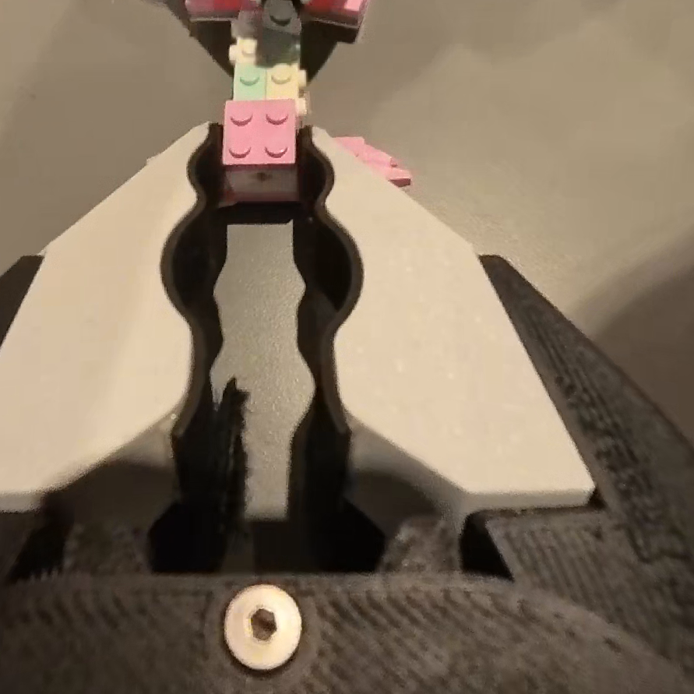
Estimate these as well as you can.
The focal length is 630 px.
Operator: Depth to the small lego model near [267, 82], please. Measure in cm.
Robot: 14.1
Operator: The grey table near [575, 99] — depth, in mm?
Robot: 165
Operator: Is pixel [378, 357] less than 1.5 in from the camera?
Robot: no
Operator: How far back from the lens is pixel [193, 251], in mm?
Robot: 99
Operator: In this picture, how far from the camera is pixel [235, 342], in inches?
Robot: 6.0
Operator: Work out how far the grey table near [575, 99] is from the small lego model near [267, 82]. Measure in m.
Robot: 0.083
